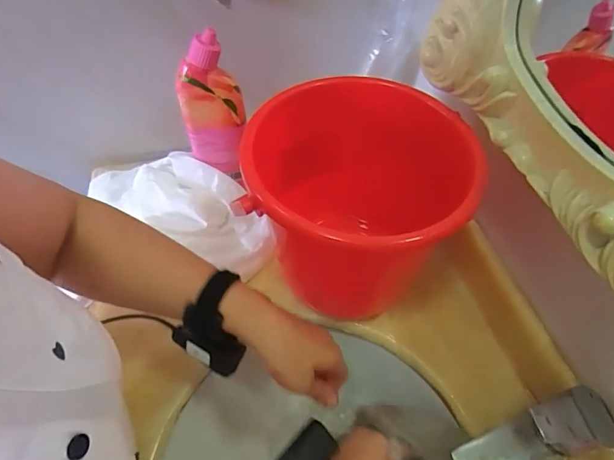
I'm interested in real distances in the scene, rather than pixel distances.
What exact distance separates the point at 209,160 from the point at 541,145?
1.318 feet

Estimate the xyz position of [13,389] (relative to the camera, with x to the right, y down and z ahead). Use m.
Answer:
(-0.138, 0.075, 0.206)

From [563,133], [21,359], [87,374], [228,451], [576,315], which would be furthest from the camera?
[228,451]

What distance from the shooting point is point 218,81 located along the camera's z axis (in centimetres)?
47.9

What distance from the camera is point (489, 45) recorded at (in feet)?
1.196

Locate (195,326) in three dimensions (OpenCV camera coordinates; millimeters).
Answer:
(-102, 89, 387)

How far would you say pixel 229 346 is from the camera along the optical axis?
0.402 meters

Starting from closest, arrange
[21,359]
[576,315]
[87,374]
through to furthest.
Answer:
[21,359] → [87,374] → [576,315]

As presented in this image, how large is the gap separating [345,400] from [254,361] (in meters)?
0.142

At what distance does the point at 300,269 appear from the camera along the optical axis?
0.517 m

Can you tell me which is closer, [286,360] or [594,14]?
[286,360]

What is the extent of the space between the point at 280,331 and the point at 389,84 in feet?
0.927

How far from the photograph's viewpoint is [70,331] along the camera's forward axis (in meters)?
0.242

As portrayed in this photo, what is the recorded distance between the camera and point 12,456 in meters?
0.191

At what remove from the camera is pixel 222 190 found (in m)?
0.551

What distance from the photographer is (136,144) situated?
698mm

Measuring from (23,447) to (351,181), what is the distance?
39.9 centimetres

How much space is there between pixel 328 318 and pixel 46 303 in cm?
31.9

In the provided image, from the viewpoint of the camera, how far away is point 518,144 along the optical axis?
1.204 feet

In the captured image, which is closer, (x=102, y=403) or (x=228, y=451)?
(x=102, y=403)

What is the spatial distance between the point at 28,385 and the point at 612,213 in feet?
1.189

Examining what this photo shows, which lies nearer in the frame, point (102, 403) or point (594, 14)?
point (102, 403)

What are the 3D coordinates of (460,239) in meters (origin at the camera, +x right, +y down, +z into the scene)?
(0.194, 0.012, 0.505)
